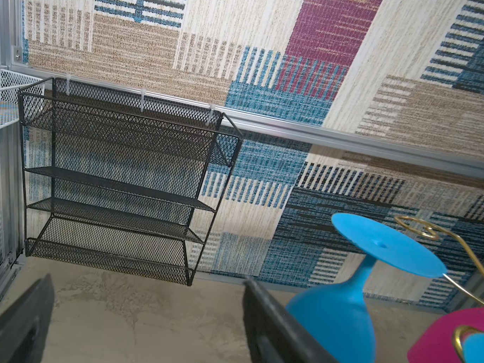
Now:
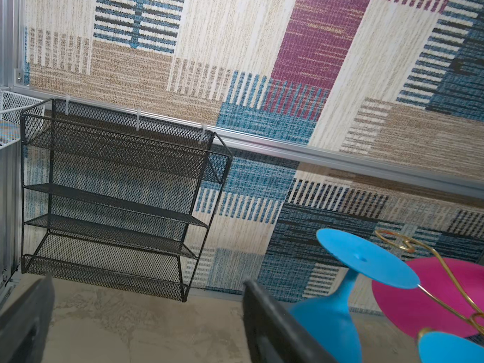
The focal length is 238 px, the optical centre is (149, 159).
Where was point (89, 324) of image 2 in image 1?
[94, 306]
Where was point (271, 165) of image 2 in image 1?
[281, 148]
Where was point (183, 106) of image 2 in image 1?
[190, 85]
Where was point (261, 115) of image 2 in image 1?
[273, 94]
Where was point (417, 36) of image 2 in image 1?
[449, 5]
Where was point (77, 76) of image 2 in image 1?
[78, 54]
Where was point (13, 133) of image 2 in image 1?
[12, 113]
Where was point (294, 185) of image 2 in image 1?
[305, 169]
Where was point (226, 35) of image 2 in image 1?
[237, 6]
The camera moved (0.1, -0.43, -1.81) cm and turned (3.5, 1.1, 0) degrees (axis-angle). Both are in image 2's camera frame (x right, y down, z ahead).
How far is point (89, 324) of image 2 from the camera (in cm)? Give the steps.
In image 1: (94, 306)
Lens distortion: small, but non-square pixels can throw off triangulation
Estimated depth: about 47.2 cm
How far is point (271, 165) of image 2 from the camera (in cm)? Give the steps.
In image 1: (281, 148)
Lens distortion: small
Without the rotation = (281, 148) rotated by (-3.5, -1.1, 0) degrees = (275, 163)
Shift in x = 275 - 271 = 4 px, too small to triangulate
Estimated depth: about 54.6 cm
